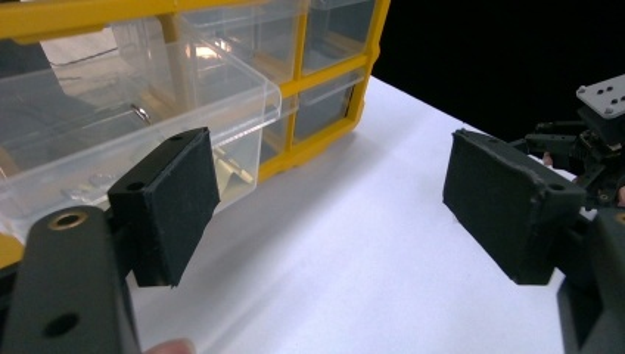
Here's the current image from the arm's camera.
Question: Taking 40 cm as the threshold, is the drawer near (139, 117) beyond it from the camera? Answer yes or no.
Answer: no

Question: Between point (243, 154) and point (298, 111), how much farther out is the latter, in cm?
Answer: 17.7 cm

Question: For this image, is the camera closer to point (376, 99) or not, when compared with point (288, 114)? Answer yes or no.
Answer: no

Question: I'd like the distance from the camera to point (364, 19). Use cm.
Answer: 35.9 cm

